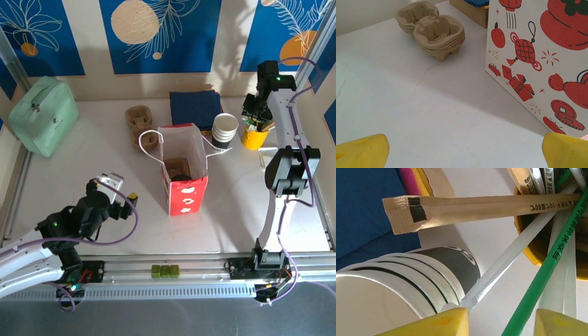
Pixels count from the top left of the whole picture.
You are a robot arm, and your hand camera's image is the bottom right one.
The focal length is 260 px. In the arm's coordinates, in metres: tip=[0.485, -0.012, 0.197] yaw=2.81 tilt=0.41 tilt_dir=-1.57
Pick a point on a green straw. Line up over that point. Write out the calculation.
Green straw: pixel (540, 281)
Where the gripper would land: (502, 320)
Error right in the image: about 0.014 m
Error up in the image: about 0.009 m
Image right, in the arm's axes = (cos(yaw), sin(yaw)) = (cos(2.81), sin(2.81)) = (-0.946, 0.326)
Image up, in the arm's axes = (-sin(yaw), cos(yaw)) = (-0.326, -0.946)
Move = error right * image right + error up * image up = 0.014 * (-0.946, 0.326) + 0.009 * (-0.326, -0.946) = (-0.016, -0.004) m
Target = tip + move = (0.485, -0.012) + (-0.016, -0.004) = (0.469, -0.016) m
Length of the move = sqrt((-0.016)^2 + (-0.004)^2) = 0.016 m
Lined up to begin with (within 0.02 m)? 0.016 < 0.02, so yes
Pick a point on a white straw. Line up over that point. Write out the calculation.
White straw: pixel (562, 288)
Where the gripper would land: (502, 320)
Error right in the image: about 0.026 m
Error up in the image: about -0.002 m
Image right, in the arm's axes = (cos(yaw), sin(yaw)) = (cos(2.81), sin(2.81)) = (-0.946, 0.326)
Image up, in the arm's axes = (-sin(yaw), cos(yaw)) = (-0.326, -0.946)
Move = error right * image right + error up * image up = 0.026 * (-0.946, 0.326) + (-0.002) * (-0.326, -0.946) = (-0.024, 0.010) m
Target = tip + move = (0.485, -0.012) + (-0.024, 0.010) = (0.461, -0.002) m
Length of the move = sqrt((-0.024)^2 + 0.010^2) = 0.026 m
Lined up to begin with (within 0.02 m)? 0.026 >= 0.02, so no
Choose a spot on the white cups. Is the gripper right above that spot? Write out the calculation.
White cups: pixel (349, 314)
Where the gripper would land: (502, 320)
Error right in the image: about -0.112 m
Error up in the image: about -0.032 m (measured parallel to the ground, though from here the point appears above the landing spot)
Image right, in the arm's axes = (cos(yaw), sin(yaw)) = (cos(2.81), sin(2.81)) = (-0.946, 0.326)
Image up, in the arm's axes = (-sin(yaw), cos(yaw)) = (-0.326, -0.946)
Move = error right * image right + error up * image up = -0.112 * (-0.946, 0.326) + (-0.032) * (-0.326, -0.946) = (0.116, -0.006) m
Target = tip + move = (0.485, -0.012) + (0.116, -0.006) = (0.601, -0.018) m
Length of the move = sqrt(0.116^2 + (-0.006)^2) = 0.116 m
Lined up (within 0.02 m)? 0.116 >= 0.02, so no
